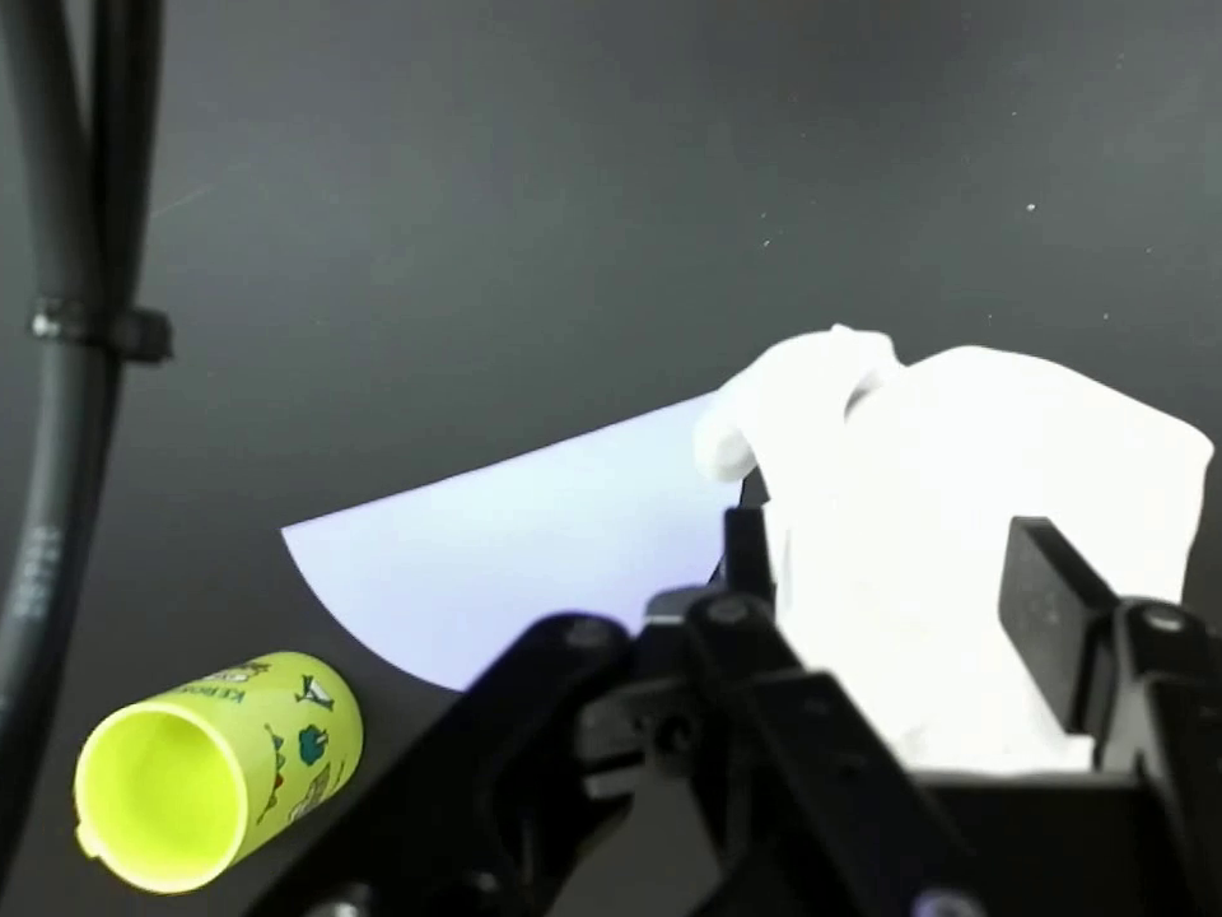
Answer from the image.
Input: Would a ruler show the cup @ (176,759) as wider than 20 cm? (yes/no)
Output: no
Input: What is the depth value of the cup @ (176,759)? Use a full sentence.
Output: Relative to the camera, the cup @ (176,759) sits at a depth of 45.8 cm.
